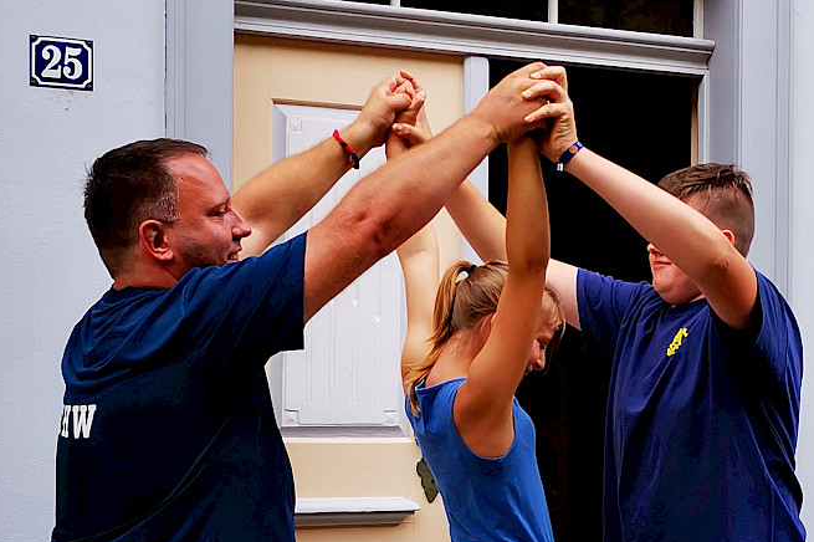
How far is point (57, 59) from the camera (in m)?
3.500
